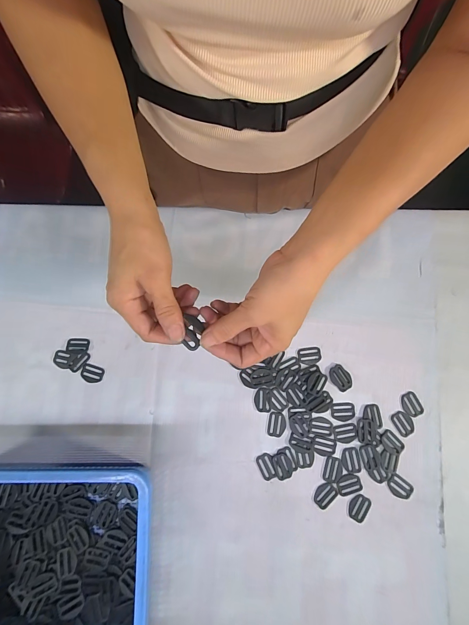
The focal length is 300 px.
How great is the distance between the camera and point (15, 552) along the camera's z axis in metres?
0.375

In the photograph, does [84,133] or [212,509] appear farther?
[212,509]

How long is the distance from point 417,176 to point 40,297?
49.5 centimetres

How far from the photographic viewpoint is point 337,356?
0.420m

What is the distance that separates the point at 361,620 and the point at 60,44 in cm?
66.9

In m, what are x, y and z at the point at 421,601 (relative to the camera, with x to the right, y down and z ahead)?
(0.231, 0.358, 0.367)

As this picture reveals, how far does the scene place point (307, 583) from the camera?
37.3cm

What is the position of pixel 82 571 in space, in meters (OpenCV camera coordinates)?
(-0.189, 0.323, 0.370)

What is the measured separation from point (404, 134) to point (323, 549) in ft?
1.532

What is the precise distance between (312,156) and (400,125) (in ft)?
0.332

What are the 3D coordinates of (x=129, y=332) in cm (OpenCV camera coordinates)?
(-15.4, 2.8, 43.3)

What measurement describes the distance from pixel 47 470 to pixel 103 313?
0.207 metres

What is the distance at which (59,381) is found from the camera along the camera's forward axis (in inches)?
16.69

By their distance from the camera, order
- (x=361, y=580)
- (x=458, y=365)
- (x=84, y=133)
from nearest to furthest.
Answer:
1. (x=84, y=133)
2. (x=361, y=580)
3. (x=458, y=365)

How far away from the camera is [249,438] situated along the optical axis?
1.338ft

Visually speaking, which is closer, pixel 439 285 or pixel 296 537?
pixel 296 537

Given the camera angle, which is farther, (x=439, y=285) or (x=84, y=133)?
(x=439, y=285)

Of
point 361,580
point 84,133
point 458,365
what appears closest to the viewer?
point 84,133

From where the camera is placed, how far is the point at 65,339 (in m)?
0.433

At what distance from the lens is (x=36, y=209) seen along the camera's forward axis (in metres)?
0.465

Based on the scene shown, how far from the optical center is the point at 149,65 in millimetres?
283

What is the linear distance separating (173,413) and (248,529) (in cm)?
17.7

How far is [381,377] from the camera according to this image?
0.418 meters
